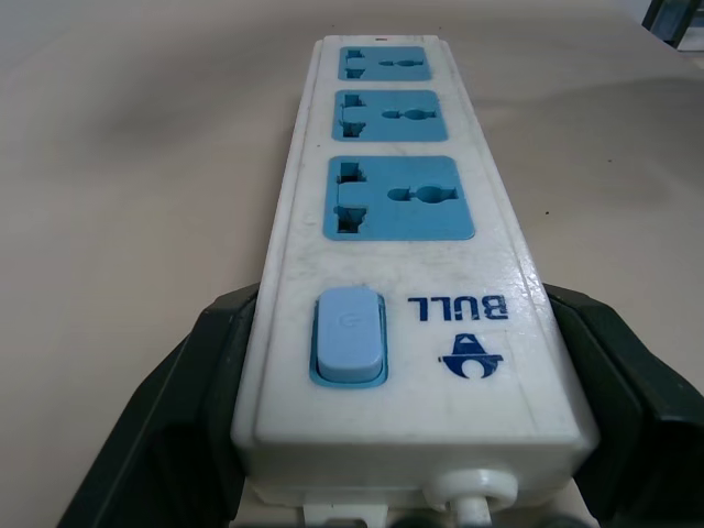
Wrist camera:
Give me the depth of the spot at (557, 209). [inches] Around 6 in
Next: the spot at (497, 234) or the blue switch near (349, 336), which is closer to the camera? The blue switch near (349, 336)
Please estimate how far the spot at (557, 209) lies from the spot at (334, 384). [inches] Around 5 in
